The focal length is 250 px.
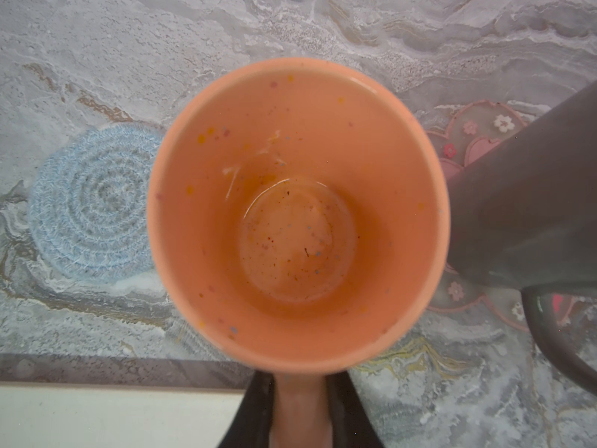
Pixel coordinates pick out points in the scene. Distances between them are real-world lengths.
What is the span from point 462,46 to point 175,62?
23.2cm

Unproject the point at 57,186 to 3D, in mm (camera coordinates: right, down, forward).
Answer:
(-164, -24, 172)

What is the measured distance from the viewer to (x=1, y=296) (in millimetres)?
165

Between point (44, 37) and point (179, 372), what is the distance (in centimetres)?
26.3

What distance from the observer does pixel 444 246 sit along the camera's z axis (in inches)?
2.50

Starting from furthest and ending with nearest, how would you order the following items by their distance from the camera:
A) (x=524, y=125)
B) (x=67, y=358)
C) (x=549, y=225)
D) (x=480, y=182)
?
(x=524, y=125) → (x=67, y=358) → (x=480, y=182) → (x=549, y=225)

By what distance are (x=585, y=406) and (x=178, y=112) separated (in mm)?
329

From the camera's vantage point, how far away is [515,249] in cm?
11.2

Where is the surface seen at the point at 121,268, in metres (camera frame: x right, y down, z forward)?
(-0.113, 0.026, 0.162)

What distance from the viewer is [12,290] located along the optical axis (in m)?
0.166

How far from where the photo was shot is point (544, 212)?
94mm

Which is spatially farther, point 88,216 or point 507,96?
point 507,96

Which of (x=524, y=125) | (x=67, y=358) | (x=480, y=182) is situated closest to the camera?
(x=480, y=182)

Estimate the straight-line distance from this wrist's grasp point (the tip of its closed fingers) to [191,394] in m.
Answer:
0.098

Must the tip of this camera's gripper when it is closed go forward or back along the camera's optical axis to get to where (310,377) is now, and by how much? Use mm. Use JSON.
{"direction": "back", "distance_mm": 19}

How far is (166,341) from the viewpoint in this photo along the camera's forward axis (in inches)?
6.35

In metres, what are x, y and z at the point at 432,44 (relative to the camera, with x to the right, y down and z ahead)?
(0.109, -0.137, 0.201)

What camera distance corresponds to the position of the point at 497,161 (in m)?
0.121

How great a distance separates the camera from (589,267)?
0.290ft

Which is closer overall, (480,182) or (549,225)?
(549,225)

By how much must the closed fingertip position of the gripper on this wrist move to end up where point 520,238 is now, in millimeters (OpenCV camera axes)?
(95, -43, 12)

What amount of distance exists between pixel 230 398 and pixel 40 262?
152 mm

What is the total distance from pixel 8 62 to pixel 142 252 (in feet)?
0.609

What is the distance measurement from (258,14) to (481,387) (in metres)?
0.302

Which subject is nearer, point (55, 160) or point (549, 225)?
point (549, 225)

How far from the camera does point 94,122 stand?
0.187 meters

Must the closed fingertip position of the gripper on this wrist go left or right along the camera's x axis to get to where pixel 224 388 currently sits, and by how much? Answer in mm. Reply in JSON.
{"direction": "left", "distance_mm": 45}
